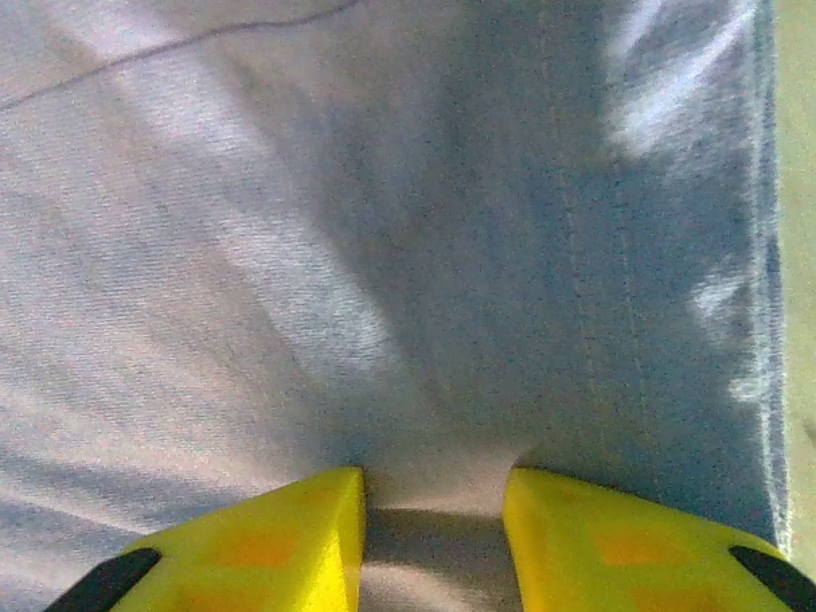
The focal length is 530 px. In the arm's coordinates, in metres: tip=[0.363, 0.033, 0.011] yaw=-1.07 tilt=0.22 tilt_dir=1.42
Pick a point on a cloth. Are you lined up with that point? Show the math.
Cloth: pixel (432, 230)
Going straight down, the gripper lands at: (440, 492)
Offset right in the image ≈ -0.001 m
Offset up in the image ≈ 0.046 m
Image right, in the arm's axes = (cos(yaw), sin(yaw)) = (cos(-1.07), sin(-1.07)) = (0.480, -0.877)
Image up, in the arm's axes = (-sin(yaw), cos(yaw)) = (0.877, 0.480)
Move = offset right * image right + offset up * image up = -0.001 * (0.480, -0.877) + 0.046 * (0.877, 0.480) = (0.040, 0.023) m
New position = tip + move = (0.363, 0.033) + (0.040, 0.023) = (0.403, 0.056) m
Length of the move = sqrt(0.040^2 + 0.023^2) = 0.046 m
Lined up (within 0.02 m)? 0.046 >= 0.02, so no
